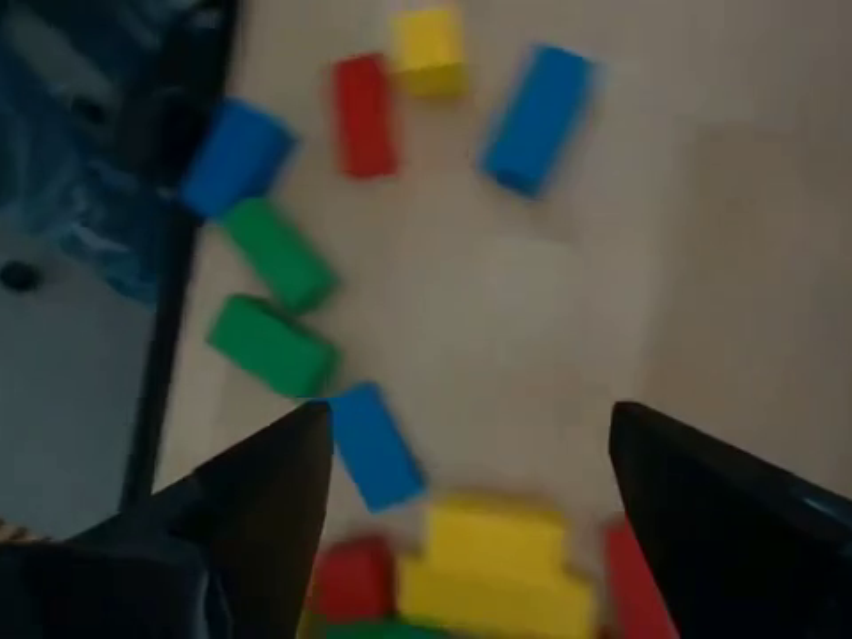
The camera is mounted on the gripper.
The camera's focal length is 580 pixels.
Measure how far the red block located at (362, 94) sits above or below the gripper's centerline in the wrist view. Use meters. up: 0.06 m
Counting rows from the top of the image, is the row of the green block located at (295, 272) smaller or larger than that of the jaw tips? smaller
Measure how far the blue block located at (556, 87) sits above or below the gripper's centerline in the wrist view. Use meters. up: 0.06 m
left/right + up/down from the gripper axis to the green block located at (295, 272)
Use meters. left: 0.07 m, down: 0.02 m
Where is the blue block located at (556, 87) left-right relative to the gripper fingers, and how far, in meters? right: 0.05 m
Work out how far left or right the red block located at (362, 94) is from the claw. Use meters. left: 0.04 m
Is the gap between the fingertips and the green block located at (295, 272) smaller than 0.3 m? yes
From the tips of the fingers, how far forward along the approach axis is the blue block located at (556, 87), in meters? approx. 0.18 m
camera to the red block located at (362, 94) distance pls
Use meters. approx. 0.29 m
